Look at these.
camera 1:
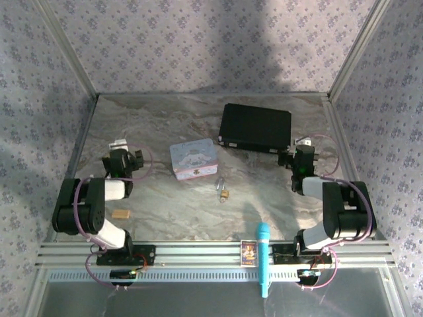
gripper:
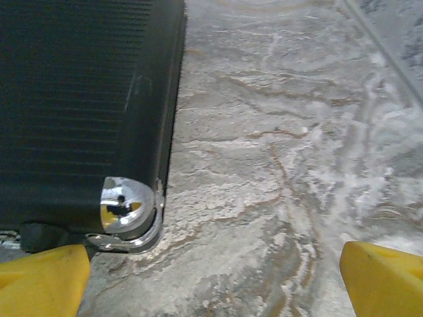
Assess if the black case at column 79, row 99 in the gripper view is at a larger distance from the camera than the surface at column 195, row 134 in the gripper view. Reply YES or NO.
NO

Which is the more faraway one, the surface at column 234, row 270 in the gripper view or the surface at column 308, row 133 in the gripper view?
The surface at column 308, row 133 in the gripper view.

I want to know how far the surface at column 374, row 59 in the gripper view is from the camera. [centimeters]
Somewhere near 24.5 cm.

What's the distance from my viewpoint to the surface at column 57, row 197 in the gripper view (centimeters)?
It's roughly 8.4 cm from the lens.

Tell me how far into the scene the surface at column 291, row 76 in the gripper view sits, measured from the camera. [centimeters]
Around 22.2 cm.

